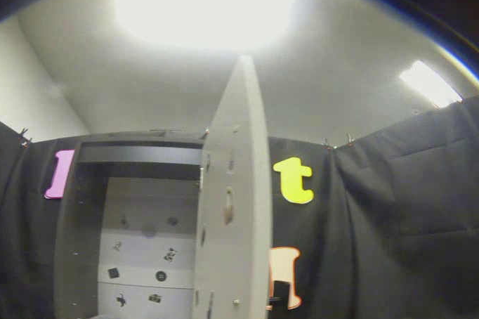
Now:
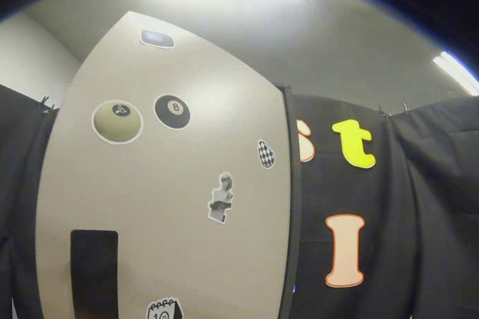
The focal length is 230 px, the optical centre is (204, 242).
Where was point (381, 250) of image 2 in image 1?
[319, 276]
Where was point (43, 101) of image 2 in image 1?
[23, 133]
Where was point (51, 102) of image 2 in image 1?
[30, 135]
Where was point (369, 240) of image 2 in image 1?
[306, 268]
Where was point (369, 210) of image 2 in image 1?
[306, 241]
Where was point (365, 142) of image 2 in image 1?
[305, 178]
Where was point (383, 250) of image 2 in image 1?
[321, 275]
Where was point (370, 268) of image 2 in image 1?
[309, 292]
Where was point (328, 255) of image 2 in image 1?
hidden
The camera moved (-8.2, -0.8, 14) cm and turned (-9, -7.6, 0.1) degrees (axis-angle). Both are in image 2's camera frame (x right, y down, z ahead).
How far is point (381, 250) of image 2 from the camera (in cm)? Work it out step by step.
Same point in image 1: (319, 276)
Lens distortion: too large to triangulate
Estimated depth ≈ 72.1 cm
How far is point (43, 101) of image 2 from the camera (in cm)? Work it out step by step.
Same point in image 1: (23, 133)
Lens distortion: too large to triangulate
Estimated depth ≈ 80.2 cm
